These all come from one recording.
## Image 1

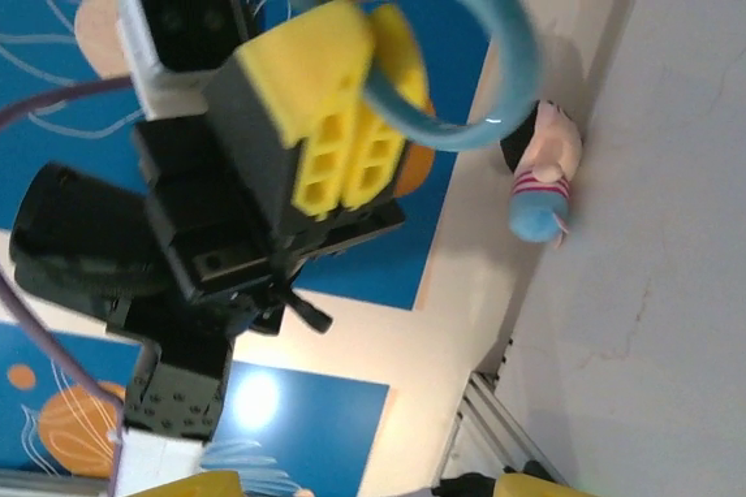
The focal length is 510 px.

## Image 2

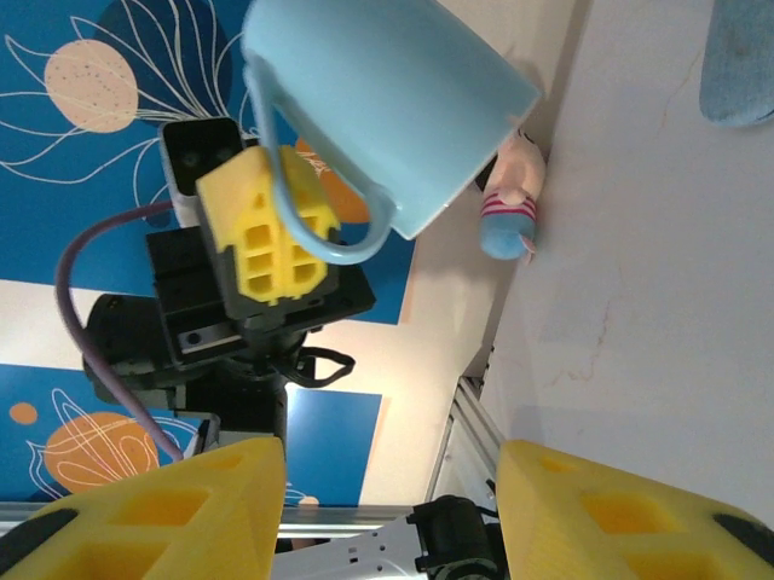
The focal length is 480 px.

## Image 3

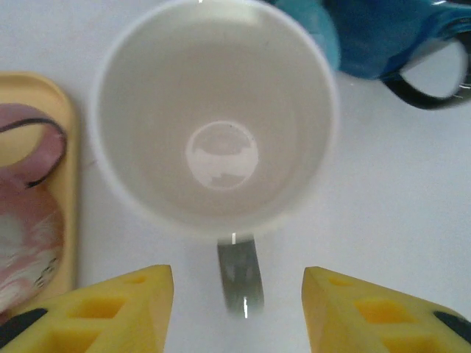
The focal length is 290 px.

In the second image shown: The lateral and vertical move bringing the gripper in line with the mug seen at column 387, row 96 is zero inches to the left and two inches up.
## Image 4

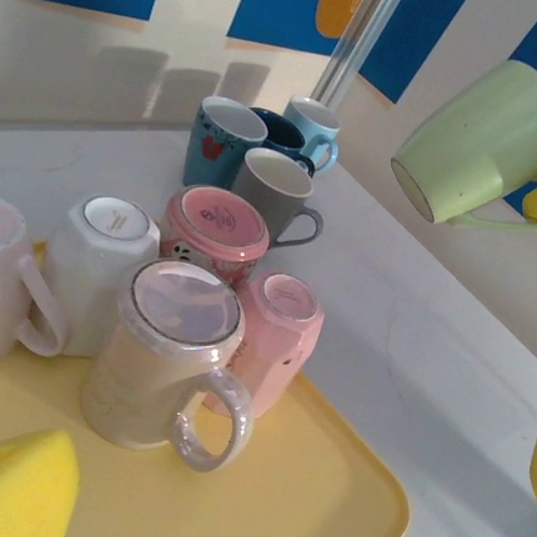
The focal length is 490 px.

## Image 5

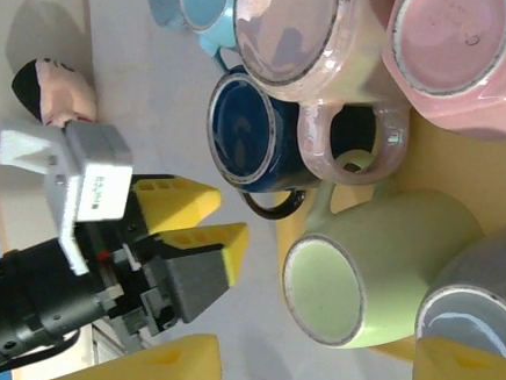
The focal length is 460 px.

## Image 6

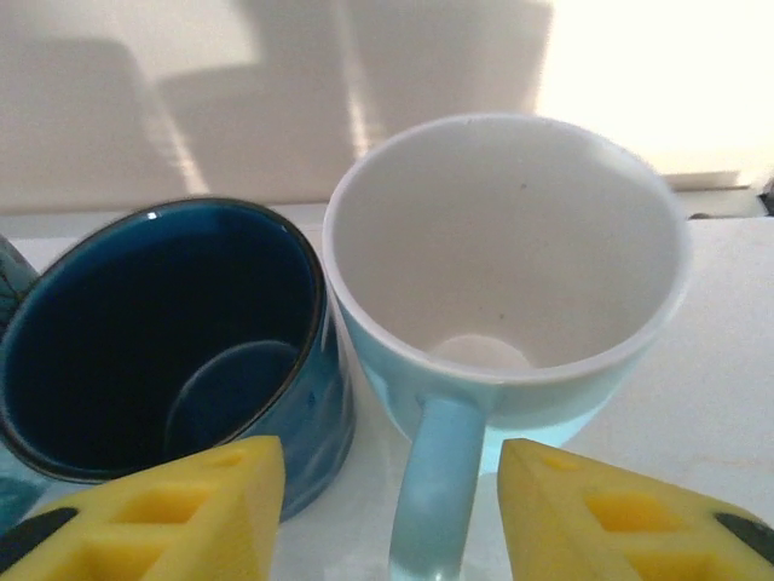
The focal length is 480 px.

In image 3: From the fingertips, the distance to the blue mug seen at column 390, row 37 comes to six inches.
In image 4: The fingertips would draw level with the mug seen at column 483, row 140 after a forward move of ten inches.
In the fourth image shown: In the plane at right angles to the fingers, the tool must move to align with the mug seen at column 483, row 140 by five inches to the right and zero inches up.
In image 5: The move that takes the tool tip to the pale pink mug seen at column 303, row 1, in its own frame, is zero inches to the left, two inches up and six inches forward.
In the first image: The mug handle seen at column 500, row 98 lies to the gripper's right.
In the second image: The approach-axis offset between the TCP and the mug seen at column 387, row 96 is four inches.
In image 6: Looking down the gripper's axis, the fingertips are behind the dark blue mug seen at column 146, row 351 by three inches.
